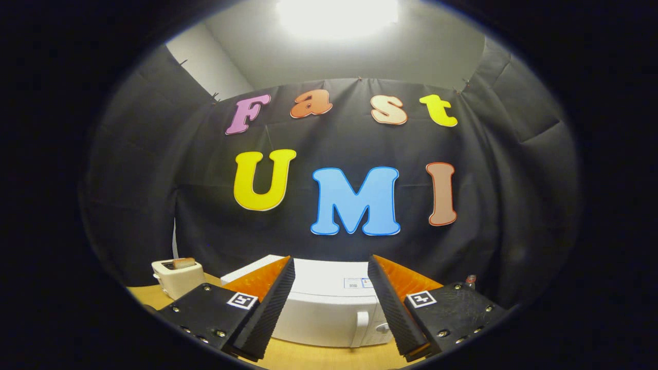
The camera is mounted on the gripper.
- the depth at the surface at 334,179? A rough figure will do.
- It's 0.64 m away.
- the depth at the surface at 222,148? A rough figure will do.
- It's 0.74 m away.
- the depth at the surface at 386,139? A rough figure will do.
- It's 0.67 m away.
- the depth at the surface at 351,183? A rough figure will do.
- It's 0.63 m away.
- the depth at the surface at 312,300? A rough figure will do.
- It's 0.26 m away.
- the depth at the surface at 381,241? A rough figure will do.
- It's 0.58 m away.
